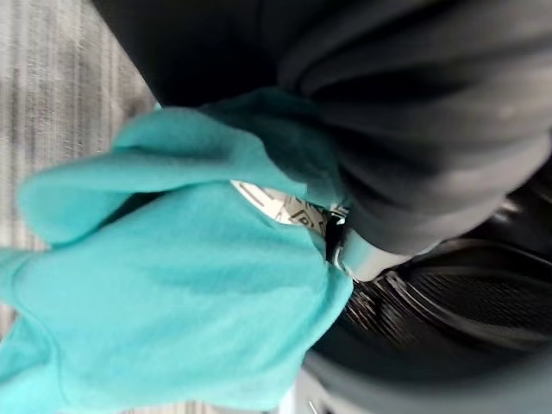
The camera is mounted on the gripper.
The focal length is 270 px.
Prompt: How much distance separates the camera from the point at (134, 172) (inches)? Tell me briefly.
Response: From the lens, the point at (134, 172) is about 3.0 inches away.

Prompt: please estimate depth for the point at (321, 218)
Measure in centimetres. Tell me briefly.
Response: The point at (321, 218) appears at a camera distance of 8.8 centimetres.

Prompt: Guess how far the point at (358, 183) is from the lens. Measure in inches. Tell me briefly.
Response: The range from the camera to the point at (358, 183) is 2.7 inches.

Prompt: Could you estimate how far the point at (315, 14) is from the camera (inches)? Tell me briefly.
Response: From the viewpoint of this photo, the point at (315, 14) is 2.1 inches away.

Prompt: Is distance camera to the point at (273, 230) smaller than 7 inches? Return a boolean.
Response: True

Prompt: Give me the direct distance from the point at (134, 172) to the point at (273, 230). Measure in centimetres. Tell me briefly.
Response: Taking depth into account, the point at (134, 172) and the point at (273, 230) are 4.3 centimetres apart.

